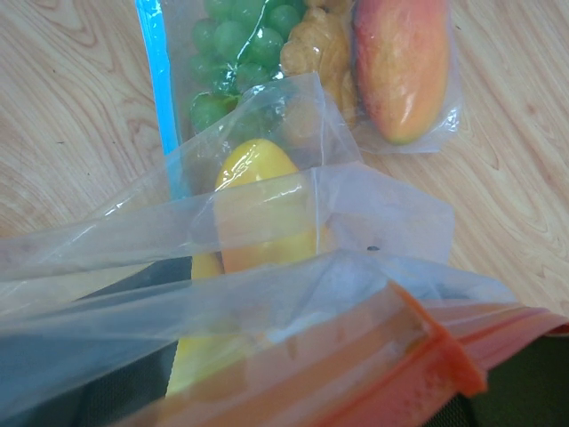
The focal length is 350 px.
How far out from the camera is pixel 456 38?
0.246 metres

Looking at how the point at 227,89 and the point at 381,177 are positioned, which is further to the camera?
the point at 381,177

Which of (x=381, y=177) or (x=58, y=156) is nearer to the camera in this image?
(x=58, y=156)

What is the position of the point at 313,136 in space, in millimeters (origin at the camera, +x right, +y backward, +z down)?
(17, -177, -39)

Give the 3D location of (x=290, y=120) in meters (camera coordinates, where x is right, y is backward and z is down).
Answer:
(0.005, -0.175, -0.046)

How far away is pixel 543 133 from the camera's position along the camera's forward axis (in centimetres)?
25.8

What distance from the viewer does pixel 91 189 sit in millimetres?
201

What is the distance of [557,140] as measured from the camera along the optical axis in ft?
0.855

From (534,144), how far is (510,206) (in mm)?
52

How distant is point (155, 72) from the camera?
18.4cm

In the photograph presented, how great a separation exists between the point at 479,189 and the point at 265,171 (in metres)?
0.178

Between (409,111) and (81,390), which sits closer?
(81,390)

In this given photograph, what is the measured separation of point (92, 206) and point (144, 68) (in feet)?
0.290

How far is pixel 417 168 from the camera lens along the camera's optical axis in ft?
0.784

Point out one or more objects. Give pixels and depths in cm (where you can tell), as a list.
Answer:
- blue zip strip (157, 80): 18.4 cm
- yellow oval fruit (258, 201): 15.3 cm
- bag (293, 294)

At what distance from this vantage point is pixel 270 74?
17.3 cm

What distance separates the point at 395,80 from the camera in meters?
0.181

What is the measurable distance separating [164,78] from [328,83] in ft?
0.287
